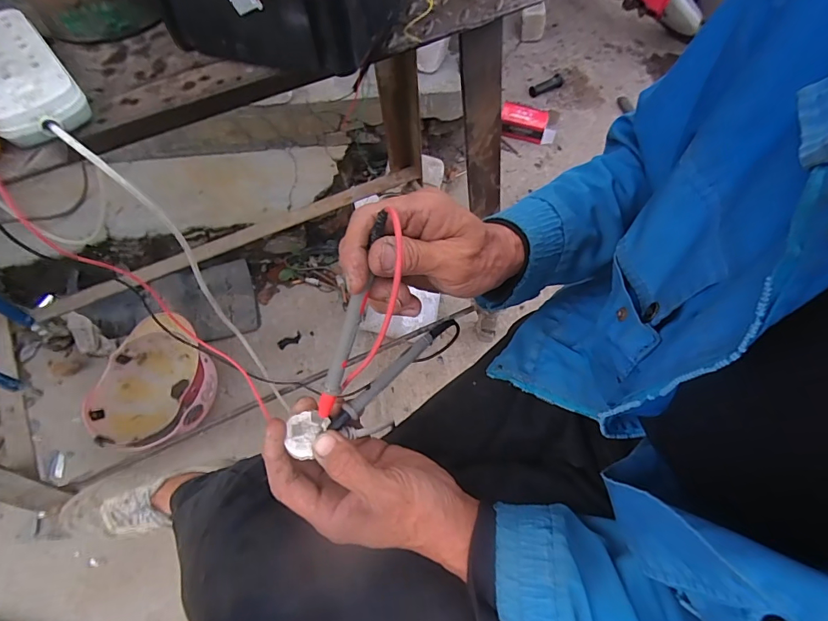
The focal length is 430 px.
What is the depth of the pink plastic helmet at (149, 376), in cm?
92.3
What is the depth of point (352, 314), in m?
0.269
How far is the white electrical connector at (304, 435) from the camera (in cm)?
31.3
